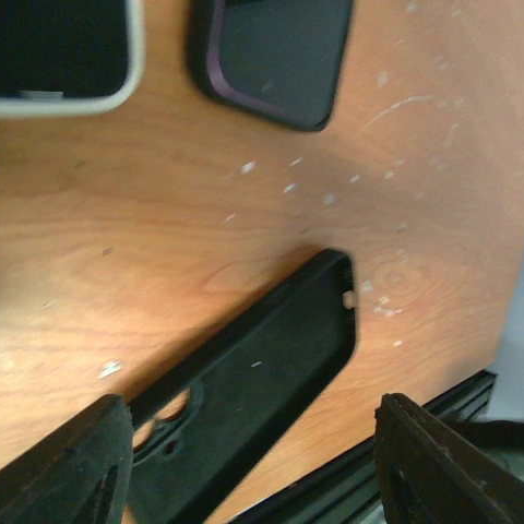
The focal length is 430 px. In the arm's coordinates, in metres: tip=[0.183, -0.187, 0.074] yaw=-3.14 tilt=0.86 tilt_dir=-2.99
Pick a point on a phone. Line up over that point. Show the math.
Phone: at (266, 57)
Going straight down, the gripper lands at: (98, 330)
Offset right in the image: about 0.066 m
Offset up in the image: about 0.085 m
Image right, in the arm's axes = (cos(yaw), sin(yaw)) = (cos(-3.14), sin(-3.14)) = (-1.000, -0.002)
Image up, in the arm's axes = (-sin(yaw), cos(yaw)) = (0.002, -1.000)
Move = offset right * image right + offset up * image up = 0.066 * (-1.000, -0.002) + 0.085 * (0.002, -1.000) = (-0.066, -0.085) m
Target = tip + move = (0.183, -0.187) + (-0.066, -0.085) = (0.117, -0.272) m
Distance to move = sqrt((-0.066)^2 + (-0.085)^2) = 0.108 m
Lined up already (within 0.02 m)? 0.108 >= 0.02, so no
